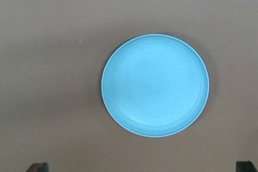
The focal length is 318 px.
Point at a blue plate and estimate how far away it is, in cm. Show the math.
Location: (156, 85)
Opposite edges: (101, 85), (209, 85)
Span in pixels = 209 − 101 = 108 px
True span ≈ 20.4 cm
Depth = focal length × true span / span in pixels = 318 × 20.4 / 108 = 60.1 cm
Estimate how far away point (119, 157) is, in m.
0.636
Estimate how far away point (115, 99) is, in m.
0.605
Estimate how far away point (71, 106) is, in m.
0.613
